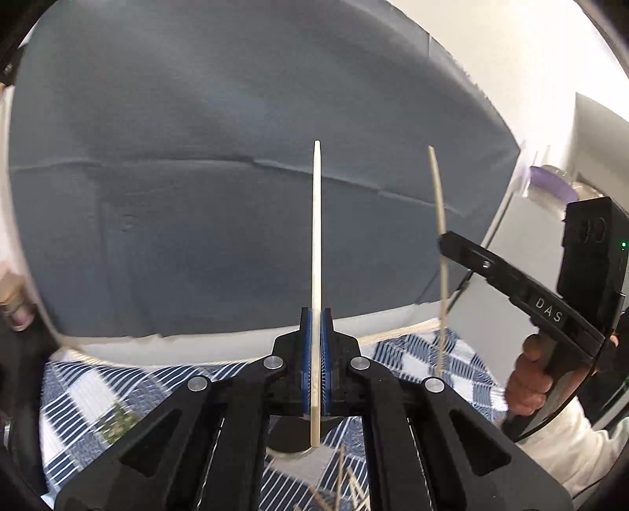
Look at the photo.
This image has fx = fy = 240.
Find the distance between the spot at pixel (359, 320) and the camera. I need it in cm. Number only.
58.5
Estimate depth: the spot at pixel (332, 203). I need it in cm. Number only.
35.3
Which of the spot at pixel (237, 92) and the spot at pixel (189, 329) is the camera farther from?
spot at pixel (189, 329)
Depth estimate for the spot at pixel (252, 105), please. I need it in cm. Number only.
22.9
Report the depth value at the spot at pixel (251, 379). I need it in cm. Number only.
6.8
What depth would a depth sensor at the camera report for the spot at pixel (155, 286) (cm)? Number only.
30.1
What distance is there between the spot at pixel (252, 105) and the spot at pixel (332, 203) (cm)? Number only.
18.2
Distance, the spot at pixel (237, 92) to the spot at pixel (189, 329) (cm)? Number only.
37.6
